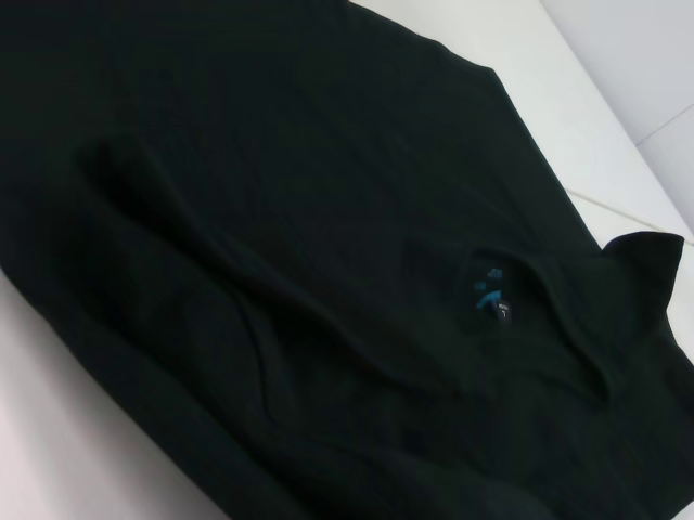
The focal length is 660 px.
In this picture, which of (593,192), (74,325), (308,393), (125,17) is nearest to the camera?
(74,325)

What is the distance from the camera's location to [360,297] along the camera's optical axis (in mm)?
301

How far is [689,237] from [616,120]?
20.3 centimetres

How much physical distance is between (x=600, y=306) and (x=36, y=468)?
15.87 inches

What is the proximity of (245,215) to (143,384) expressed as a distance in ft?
0.340

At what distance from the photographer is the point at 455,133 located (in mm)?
506

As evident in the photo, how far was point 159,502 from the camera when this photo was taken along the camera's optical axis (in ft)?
0.627

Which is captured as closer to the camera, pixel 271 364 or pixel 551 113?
pixel 271 364

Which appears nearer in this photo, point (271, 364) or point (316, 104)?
point (271, 364)

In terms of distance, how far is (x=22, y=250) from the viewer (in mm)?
207

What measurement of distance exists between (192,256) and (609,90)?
2.914 ft

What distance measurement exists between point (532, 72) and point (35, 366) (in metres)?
0.711

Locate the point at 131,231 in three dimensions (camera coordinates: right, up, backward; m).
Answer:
(-0.074, 0.011, -0.235)

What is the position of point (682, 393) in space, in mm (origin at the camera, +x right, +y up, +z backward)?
(247, -94, -481)

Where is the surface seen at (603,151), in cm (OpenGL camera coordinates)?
(31.1, 13.3, -78.7)

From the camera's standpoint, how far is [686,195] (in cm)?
88.7

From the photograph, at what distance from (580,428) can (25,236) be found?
0.972ft

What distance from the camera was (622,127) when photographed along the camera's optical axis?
958mm

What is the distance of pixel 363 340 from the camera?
285 millimetres

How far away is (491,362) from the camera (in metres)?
0.351

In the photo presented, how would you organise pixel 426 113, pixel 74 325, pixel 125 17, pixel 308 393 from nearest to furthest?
pixel 74 325, pixel 308 393, pixel 125 17, pixel 426 113

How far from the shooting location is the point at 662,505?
1.254ft
